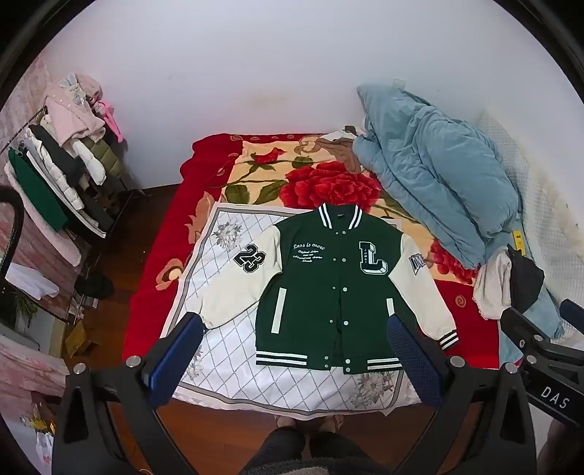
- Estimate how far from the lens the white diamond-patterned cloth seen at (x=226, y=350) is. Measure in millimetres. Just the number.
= 642
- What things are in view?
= A varsity jacket, a white patterned cloth, a red floral blanket, a blue quilt, hanging clothes and black gripper fingers are in view.
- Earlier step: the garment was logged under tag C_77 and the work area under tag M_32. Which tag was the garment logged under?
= The garment was logged under tag C_77.
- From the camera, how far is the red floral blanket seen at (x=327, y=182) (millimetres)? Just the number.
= 1075
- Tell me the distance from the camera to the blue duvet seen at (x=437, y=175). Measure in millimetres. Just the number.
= 819
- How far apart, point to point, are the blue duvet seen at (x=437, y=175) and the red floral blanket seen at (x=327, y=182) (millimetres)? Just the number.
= 535
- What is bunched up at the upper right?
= A blue quilt
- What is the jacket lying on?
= The jacket is lying on a white diamond-patterned cloth.
